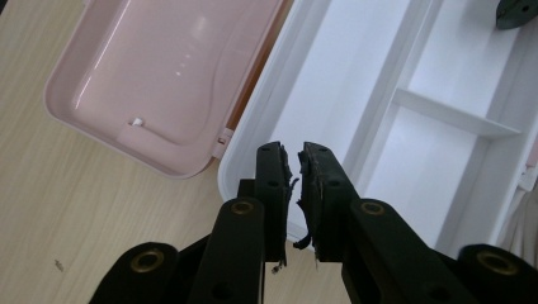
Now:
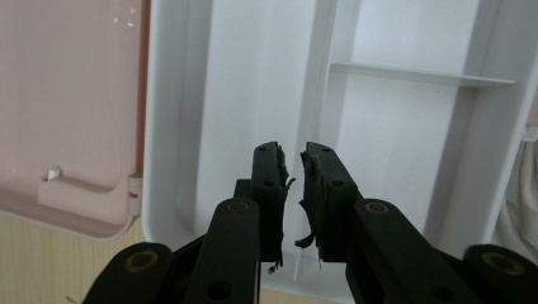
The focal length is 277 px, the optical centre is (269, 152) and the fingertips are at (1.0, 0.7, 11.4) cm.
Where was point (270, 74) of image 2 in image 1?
[345, 87]
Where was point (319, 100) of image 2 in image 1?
[378, 115]
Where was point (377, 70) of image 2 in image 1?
[425, 103]
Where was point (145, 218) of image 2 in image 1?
[223, 167]
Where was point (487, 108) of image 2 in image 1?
[498, 151]
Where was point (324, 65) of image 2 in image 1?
[389, 86]
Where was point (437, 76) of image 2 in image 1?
[466, 116]
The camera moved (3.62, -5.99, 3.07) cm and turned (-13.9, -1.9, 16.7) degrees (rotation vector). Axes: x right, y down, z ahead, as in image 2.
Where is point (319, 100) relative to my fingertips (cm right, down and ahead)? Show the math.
Match in image 1: (378, 115)
Lens distortion: small
With the camera's turn undone = (378, 115) rotated by (13.9, 1.9, -16.7) degrees = (371, 8)
Parallax in y = 8 - 100 = -92 px
Pixels from centre = 8 - 152 = -144 px
Depth = (focal length · move down - pixels from centre · move ahead) / parallax = (277 · (-5.99) - (-144) · 3.07) / (-92) = (-1659.23 - (-442.08)) / (-92) = -1217.15 / (-92) = 13.2 cm
Right of the camera = (x - centre x) · depth / focal length = (319 - 269) · 13.2 / 277 = 2.4 cm
Down from the camera = (y - centre y) · depth / focal length = (100 - 152) · 13.2 / 277 = -2.5 cm
From the fingertips = (right, down, depth) - fingertips = (2.4, -2.5, 13.2) - (1.0, 0.7, 11.4) = (1.4, -3.2, 1.8) cm
Would the fingertips close on that exact spot? no
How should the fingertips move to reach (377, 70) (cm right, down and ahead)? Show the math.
Match in image 1: (425, 103)
Lens distortion: small
With the camera's turn undone = (425, 103) rotated by (13.9, 1.9, -16.7) degrees = (420, -23)
Parallax in y = -23 - 70 = -93 px
Pixels from centre = -23 - 152 = -175 px
Depth = (focal length · move down - pixels from centre · move ahead) / parallax = (277 · (-5.99) - (-175) · 3.07) / (-93) = (-1659.23 - (-537.25)) / (-93) = -1121.98 / (-93) = 12.1 cm
Right of the camera = (x - centre x) · depth / focal length = (377 - 269) · 12.1 / 277 = 4.7 cm
Down from the camera = (y - centre y) · depth / focal length = (70 - 152) · 12.1 / 277 = -3.6 cm
From the fingertips = (right, down, depth) - fingertips = (4.7, -3.6, 12.1) - (1.0, 0.7, 11.4) = (3.7, -4.3, 0.7) cm
Would the fingertips close on that exact spot? no
